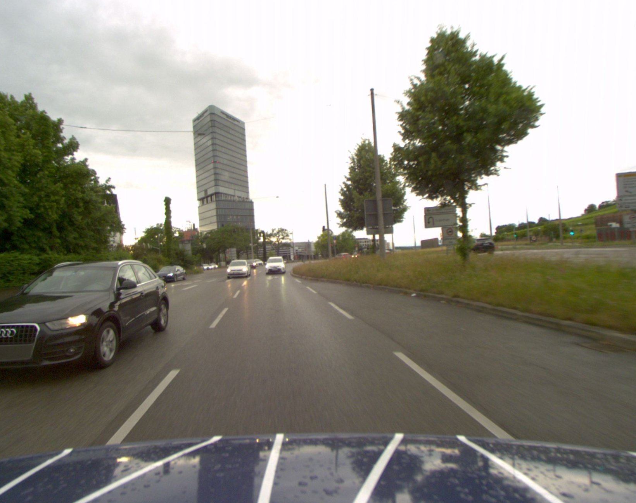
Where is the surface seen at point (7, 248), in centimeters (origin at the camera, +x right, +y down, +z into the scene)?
(-1829, -19, 1890)

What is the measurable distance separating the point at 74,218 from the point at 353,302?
20441 mm

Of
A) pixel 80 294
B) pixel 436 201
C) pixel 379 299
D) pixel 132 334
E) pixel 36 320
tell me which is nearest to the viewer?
pixel 36 320

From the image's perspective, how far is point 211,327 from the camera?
27.6 ft

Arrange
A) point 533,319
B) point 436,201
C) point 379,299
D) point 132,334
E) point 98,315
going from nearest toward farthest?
point 98,315
point 132,334
point 533,319
point 379,299
point 436,201

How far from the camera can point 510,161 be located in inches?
528

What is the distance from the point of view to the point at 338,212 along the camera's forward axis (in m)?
30.2

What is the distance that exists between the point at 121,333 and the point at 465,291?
9421 mm

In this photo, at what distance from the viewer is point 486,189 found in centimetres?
1603

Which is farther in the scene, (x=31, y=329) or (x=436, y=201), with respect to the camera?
(x=436, y=201)

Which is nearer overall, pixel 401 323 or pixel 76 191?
pixel 401 323

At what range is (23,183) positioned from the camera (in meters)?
20.6

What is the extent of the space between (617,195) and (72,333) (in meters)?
36.2

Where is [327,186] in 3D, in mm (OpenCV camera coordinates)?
(1118, -9699, 54047)

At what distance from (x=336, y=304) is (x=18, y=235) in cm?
2028

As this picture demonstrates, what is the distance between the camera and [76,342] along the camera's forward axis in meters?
4.26

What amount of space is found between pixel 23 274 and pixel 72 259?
457cm

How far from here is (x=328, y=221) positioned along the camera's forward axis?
53.7 m

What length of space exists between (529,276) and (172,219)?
51.0 metres

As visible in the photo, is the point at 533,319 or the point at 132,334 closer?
the point at 132,334

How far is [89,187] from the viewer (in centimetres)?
2468

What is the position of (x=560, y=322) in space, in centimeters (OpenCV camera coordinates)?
(455, 136, 725)

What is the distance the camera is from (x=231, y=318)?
30.9 feet
